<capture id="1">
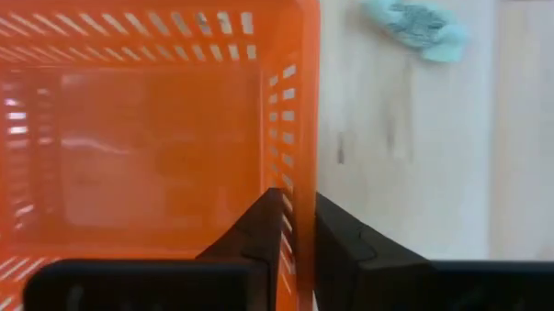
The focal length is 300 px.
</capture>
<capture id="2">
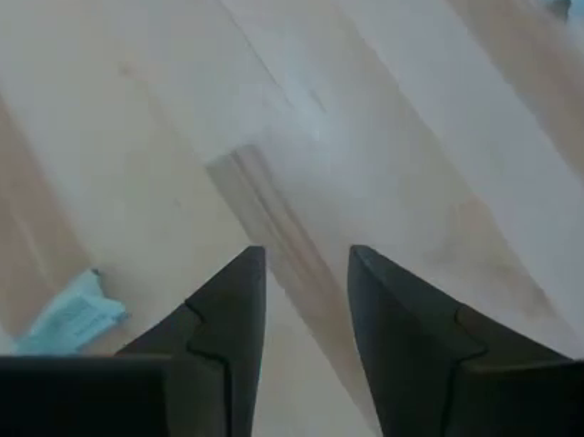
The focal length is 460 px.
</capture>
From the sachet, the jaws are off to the right as seen in the photo.
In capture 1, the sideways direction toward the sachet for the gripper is right.
